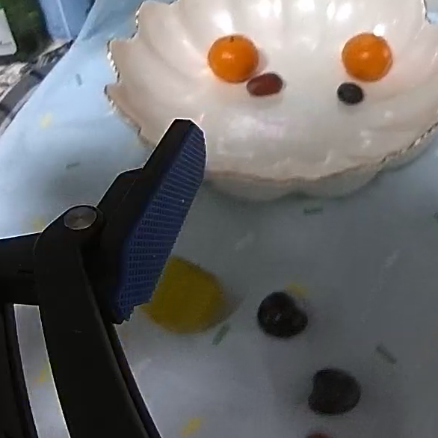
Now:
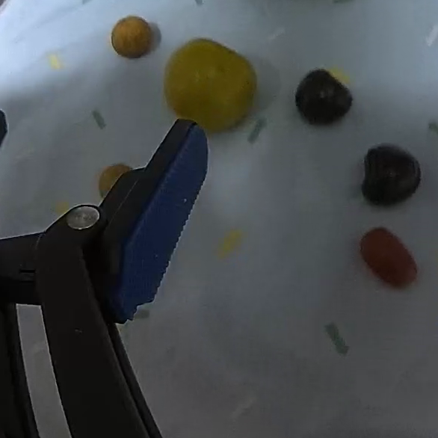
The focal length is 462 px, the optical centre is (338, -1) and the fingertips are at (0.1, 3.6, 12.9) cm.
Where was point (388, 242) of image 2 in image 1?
out of view
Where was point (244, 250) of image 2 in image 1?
[202, 435]
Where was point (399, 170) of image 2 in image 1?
[342, 392]
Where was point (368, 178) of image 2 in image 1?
[314, 393]
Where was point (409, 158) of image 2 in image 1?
[353, 382]
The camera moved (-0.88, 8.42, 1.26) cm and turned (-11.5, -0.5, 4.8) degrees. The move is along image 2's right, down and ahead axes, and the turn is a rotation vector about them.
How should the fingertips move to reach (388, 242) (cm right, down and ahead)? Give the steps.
Match in image 1: out of view, so can't triangulate
Depth ≈ 17.3 cm
Right of the camera ≈ 2.1 cm
Down from the camera ≈ 10.1 cm
Offset = (right, down, depth) - fingertips = (2.1, 10.1, 17.3) - (0.1, 3.6, 12.9) = (2.0, 6.5, 4.4) cm
Between the fingers? no
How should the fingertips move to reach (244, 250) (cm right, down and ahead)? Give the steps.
Match in image 1: (202, 435)
Lens distortion: too large to triangulate
Depth ≈ 18.0 cm
Right of the camera ≈ -4.1 cm
Down from the camera ≈ 11.1 cm
Offset = (right, down, depth) - fingertips = (-4.1, 11.1, 18.0) - (0.1, 3.6, 12.9) = (-4.2, 7.5, 5.1) cm
Between the fingers? no
